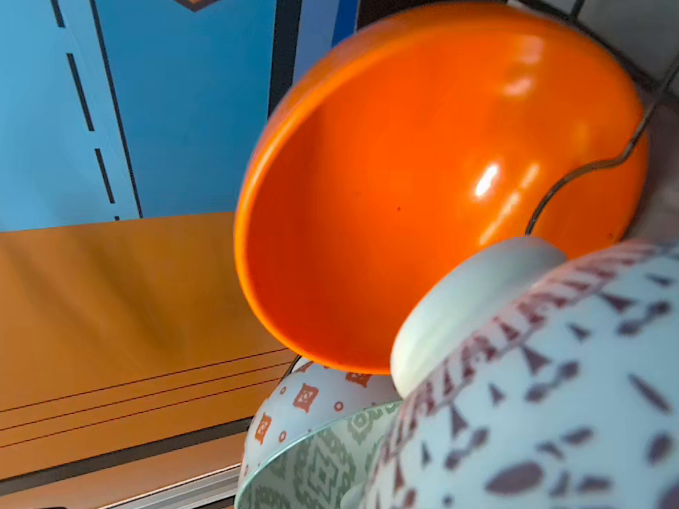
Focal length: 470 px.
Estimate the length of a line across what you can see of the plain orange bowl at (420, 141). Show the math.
Physical size ≈ 9.7 cm
Edge pixels: (254, 310), (559, 23)
Size in the image = √((559 - 254)² + (310 - 23)²) = 419 px
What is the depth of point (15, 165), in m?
0.205
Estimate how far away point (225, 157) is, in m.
0.242
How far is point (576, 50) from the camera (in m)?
0.097
